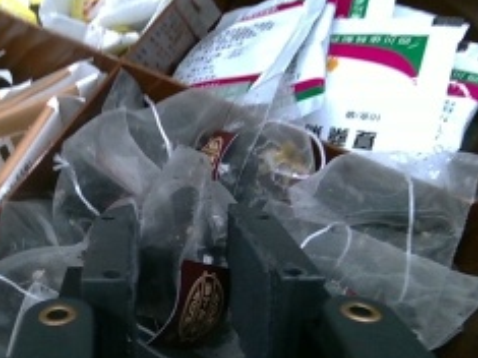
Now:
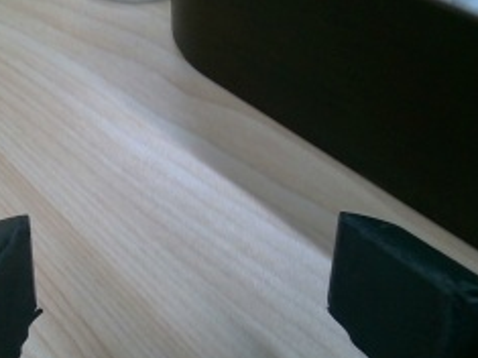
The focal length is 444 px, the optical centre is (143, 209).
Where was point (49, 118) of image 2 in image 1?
out of view
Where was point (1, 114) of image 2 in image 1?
out of view
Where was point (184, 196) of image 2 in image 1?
out of view
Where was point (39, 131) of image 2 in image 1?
out of view
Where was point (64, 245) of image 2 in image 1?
out of view
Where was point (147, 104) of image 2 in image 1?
out of view
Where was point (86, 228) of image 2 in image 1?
out of view
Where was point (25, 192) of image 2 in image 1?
out of view
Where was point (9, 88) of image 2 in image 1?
out of view
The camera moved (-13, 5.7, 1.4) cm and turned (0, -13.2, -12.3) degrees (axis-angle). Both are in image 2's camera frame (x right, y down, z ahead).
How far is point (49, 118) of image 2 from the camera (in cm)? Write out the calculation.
Match in image 1: out of view, so can't triangulate
Estimated depth ≈ 17.3 cm
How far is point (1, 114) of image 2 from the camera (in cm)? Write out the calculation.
Match in image 1: out of view, so can't triangulate
Estimated depth ≈ 17.6 cm
